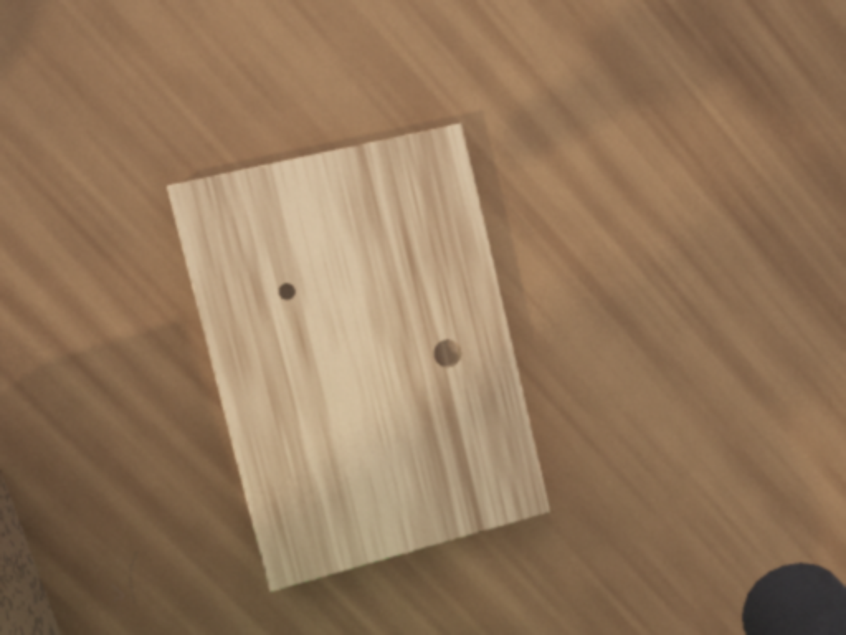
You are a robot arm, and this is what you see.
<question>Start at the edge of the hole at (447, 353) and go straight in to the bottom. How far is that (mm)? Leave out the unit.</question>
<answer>5</answer>
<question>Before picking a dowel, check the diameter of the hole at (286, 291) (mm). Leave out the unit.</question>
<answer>5</answer>
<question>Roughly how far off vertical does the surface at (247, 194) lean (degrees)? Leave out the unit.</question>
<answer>90</answer>
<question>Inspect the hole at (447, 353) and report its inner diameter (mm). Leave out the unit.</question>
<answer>8</answer>
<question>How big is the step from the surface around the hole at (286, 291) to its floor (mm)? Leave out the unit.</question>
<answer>4</answer>
